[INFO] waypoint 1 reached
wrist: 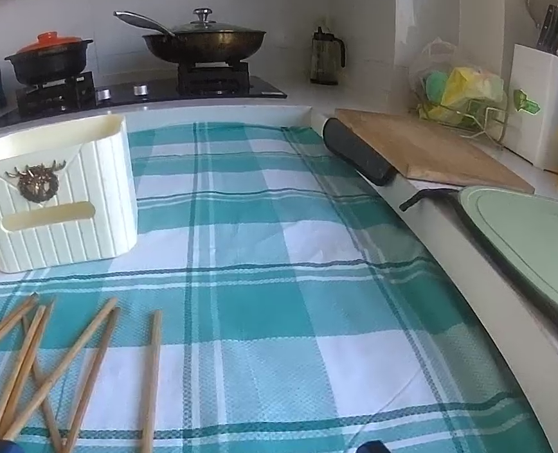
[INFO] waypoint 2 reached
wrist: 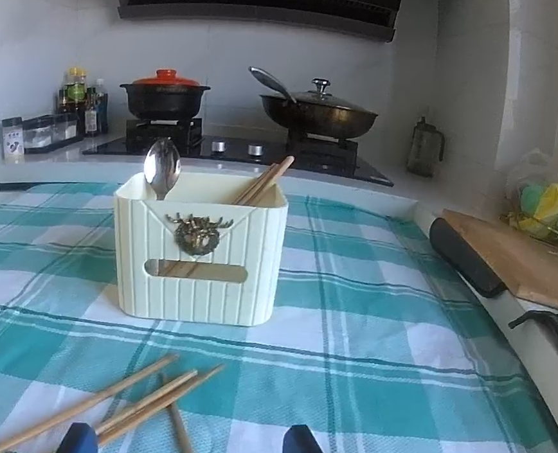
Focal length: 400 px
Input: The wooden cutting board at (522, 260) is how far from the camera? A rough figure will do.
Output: Roughly 532 mm.
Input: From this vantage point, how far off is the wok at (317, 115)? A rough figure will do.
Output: The camera is 959 mm from the wok at (317, 115).
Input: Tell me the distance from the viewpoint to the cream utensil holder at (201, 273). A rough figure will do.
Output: I'd estimate 362 mm.
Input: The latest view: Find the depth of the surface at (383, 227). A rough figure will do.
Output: It's roughly 786 mm from the lens.
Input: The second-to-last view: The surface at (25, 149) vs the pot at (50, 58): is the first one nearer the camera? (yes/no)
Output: Yes.
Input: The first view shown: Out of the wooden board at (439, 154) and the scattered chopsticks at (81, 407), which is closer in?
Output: The scattered chopsticks are nearer the lens.
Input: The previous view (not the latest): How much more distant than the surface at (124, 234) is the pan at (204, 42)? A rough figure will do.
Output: It's 508 mm farther away.
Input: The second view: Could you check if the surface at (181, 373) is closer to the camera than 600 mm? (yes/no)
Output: Yes.
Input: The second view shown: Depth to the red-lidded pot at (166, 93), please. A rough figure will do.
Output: 984 mm or so.
